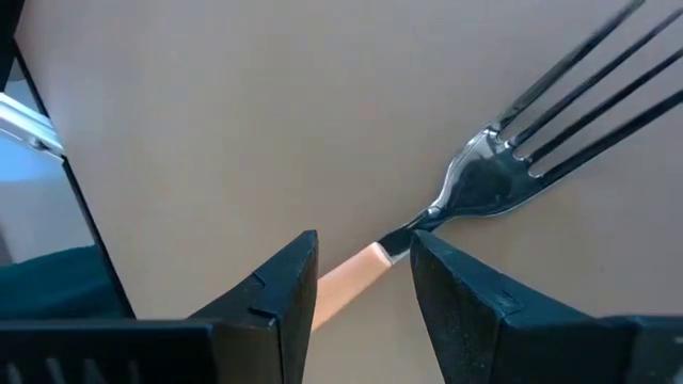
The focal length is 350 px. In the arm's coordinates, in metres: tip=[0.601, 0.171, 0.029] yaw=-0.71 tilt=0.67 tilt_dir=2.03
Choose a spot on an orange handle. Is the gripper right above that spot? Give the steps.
Orange handle: at (343, 284)
Spot straight below the gripper: (402, 239)
Offset right in the picture ≈ -0.020 m
Offset up in the picture ≈ -0.018 m
Picture right, in the arm's axes = (cos(yaw), sin(yaw)) = (cos(-0.71), sin(-0.71)) = (0.758, -0.652)
Picture up, in the arm's axes = (-sin(yaw), cos(yaw)) = (0.652, 0.758)
Move = offset right × picture right + offset up × picture up = -0.020 × (0.758, -0.652) + (-0.018) × (0.652, 0.758) = (-0.027, -0.001) m
New position = tip + move = (0.601, 0.171) + (-0.027, -0.001) = (0.574, 0.170) m
Distance to move = √((-0.027)² + (-0.001)²) = 0.027 m
Lined up (within 0.02 m)? 0.027 ≥ 0.02, so no
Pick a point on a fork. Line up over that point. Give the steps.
Fork: at (492, 185)
Spot straight below the gripper: (402, 239)
Offset right in the picture ≈ 0.028 m
Offset up in the picture ≈ 0.021 m
Picture right, in the arm's axes = (cos(yaw), sin(yaw)) = (cos(-0.71), sin(-0.71)) = (0.758, -0.652)
Picture up, in the arm's axes = (-sin(yaw), cos(yaw)) = (0.652, 0.758)
Move = offset right × picture right + offset up × picture up = 0.028 × (0.758, -0.652) + 0.021 × (0.652, 0.758) = (0.035, -0.002) m
New position = tip + move = (0.601, 0.171) + (0.035, -0.002) = (0.636, 0.169) m
Distance to move = √(0.035² + (-0.002)²) = 0.035 m
Lined up before the move (within 0.02 m)? 0.035 ≥ 0.02, so no
